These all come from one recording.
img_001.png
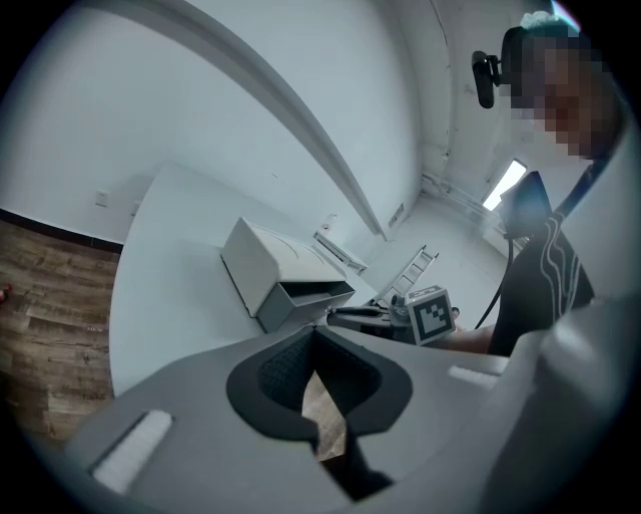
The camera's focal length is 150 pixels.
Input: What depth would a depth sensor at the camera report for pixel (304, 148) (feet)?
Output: 3.5 feet
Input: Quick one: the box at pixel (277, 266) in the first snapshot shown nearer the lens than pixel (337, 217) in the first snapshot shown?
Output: yes
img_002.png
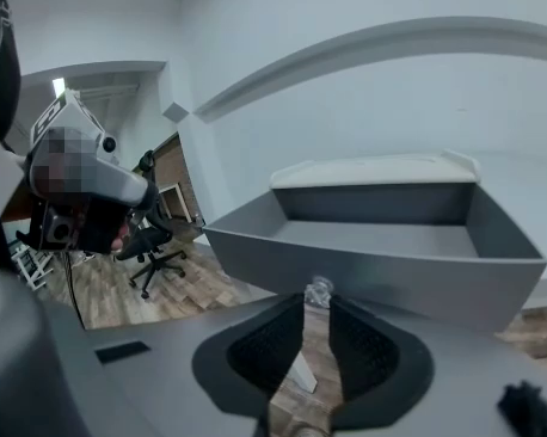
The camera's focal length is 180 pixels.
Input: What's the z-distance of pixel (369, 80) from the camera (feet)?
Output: 2.5 feet
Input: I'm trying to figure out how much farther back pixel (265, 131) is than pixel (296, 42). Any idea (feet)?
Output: 2.0 feet
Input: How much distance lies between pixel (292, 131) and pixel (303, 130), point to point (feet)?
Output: 0.3 feet
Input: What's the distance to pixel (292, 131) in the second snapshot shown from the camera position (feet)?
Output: 4.1 feet
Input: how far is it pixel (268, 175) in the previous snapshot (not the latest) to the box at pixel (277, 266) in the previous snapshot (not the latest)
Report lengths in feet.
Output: 3.7 feet
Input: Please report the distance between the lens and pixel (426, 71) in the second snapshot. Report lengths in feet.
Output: 1.8 feet
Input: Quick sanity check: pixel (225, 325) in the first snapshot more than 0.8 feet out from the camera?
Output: no
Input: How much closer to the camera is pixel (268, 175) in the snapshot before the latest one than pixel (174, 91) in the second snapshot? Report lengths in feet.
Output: 1.7 feet
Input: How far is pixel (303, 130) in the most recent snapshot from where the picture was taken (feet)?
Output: 3.9 feet
